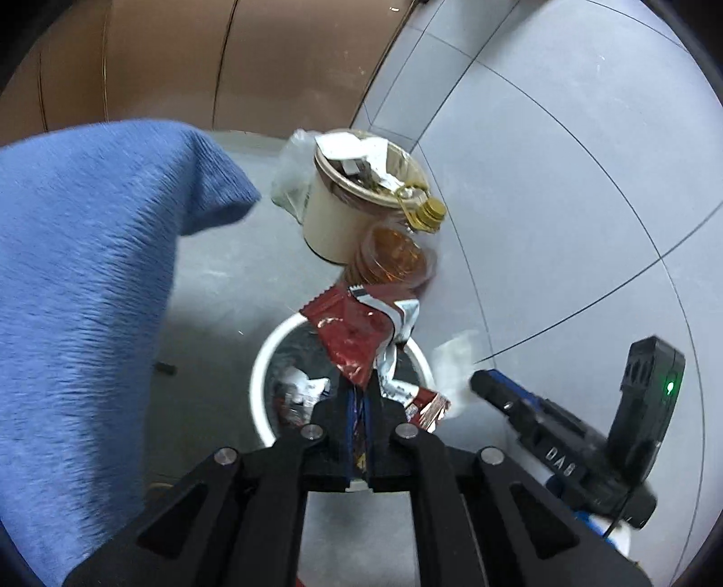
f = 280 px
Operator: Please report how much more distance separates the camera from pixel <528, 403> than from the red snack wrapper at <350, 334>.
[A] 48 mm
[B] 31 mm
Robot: A
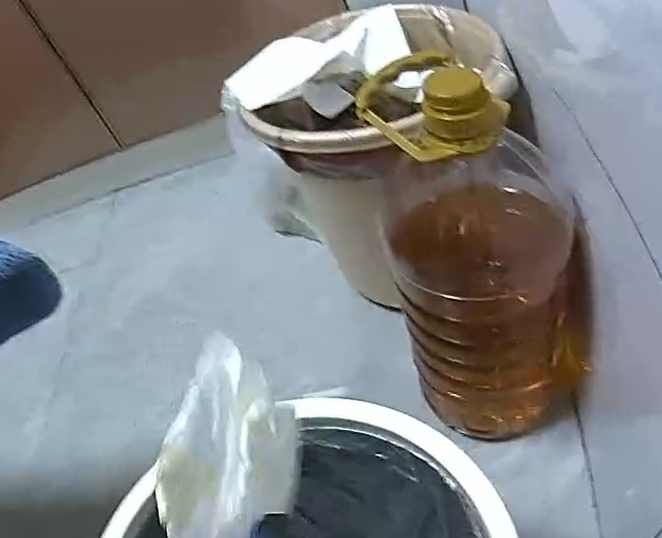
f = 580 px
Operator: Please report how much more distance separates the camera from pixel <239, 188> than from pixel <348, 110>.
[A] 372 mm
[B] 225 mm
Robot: A
